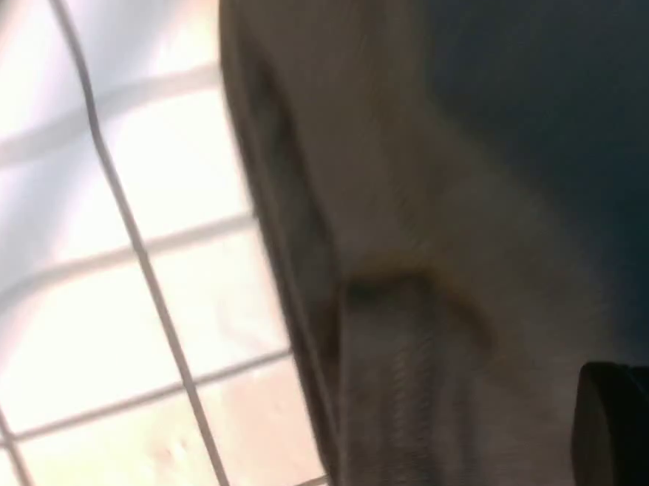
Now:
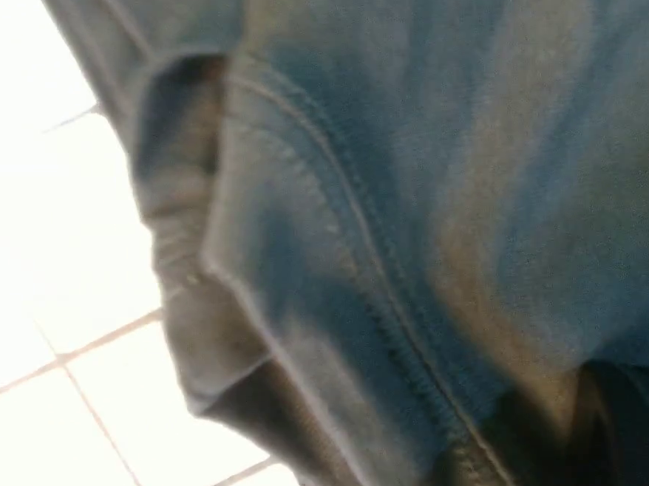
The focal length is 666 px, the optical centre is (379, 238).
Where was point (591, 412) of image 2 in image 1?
on the gripper
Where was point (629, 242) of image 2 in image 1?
out of view
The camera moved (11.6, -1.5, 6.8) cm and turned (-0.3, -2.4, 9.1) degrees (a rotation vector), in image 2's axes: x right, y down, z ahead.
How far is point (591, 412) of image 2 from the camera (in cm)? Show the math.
Same point in image 1: it moves with the camera, so can't triangulate
Depth ≈ 10.6 cm
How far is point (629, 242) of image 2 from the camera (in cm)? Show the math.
Same point in image 1: out of view, so can't triangulate
Depth ≈ 11.9 cm
